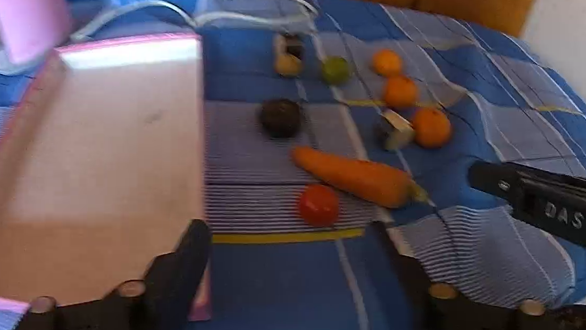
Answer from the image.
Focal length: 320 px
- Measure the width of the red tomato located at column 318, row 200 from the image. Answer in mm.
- Just about 27 mm.
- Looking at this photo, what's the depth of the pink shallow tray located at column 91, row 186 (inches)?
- I'd estimate 8.4 in.
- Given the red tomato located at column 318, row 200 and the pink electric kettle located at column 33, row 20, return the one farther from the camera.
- That's the pink electric kettle.
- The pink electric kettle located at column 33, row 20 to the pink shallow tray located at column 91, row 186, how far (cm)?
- They're about 27.5 cm apart.
